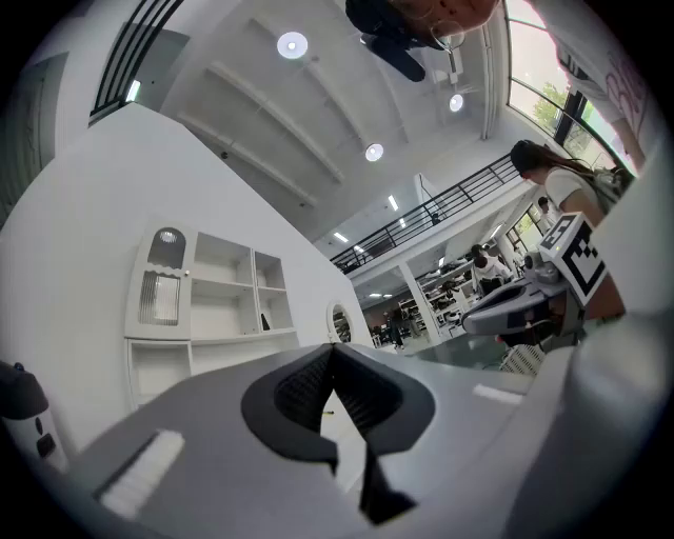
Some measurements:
camera range to the shelving at (210, 301): 0.90 metres.
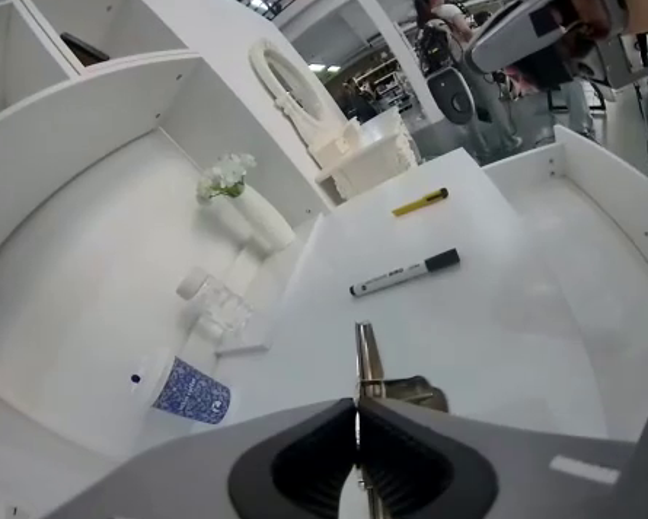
camera range to the black marker at (405, 271): 0.25 metres.
